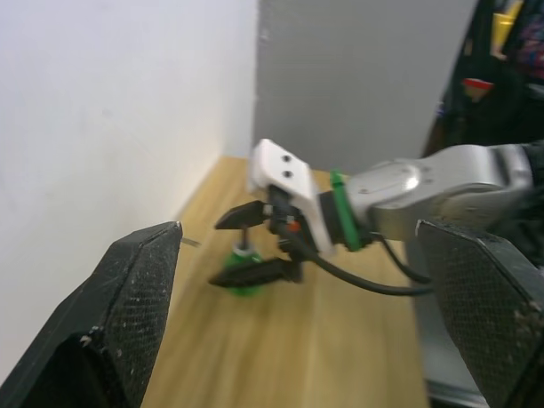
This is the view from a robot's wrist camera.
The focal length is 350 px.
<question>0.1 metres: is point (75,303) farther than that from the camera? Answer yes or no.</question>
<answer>No</answer>
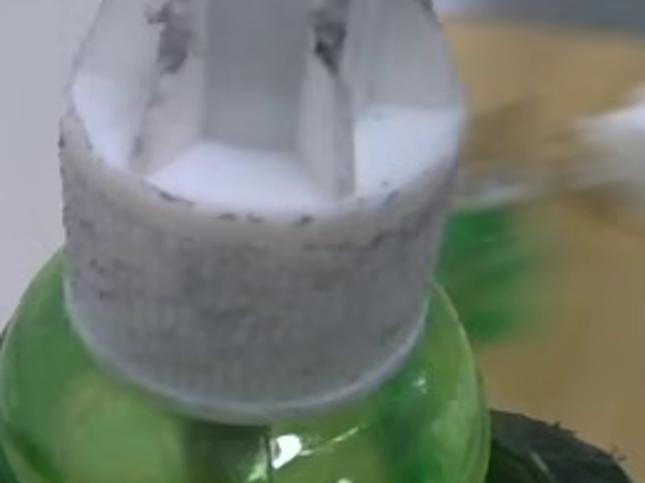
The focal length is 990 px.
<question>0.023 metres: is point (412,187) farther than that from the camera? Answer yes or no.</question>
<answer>Yes</answer>
